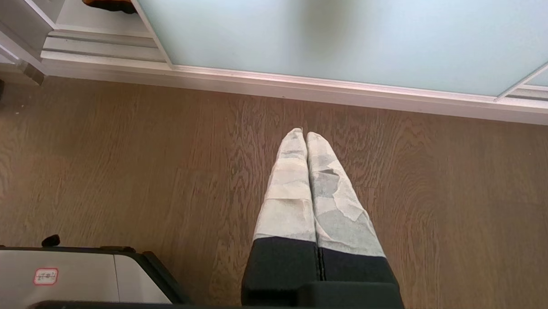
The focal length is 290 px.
Find the distance between the wooden floor at 122,173 and the camera. Measure in millimetres. Reply in plain English. Answer: The depth is 763 millimeters.
I want to know how far the point at 486,59 is from the wooden floor at 122,173. Measure in millimetres. Reply in plain English. Answer: Roughly 907 millimeters in a straight line.
Compute the depth of the point at 478,167 in camera coordinates. Measure in millimetres. Reply in plain English. Answer: About 793 millimeters from the camera.
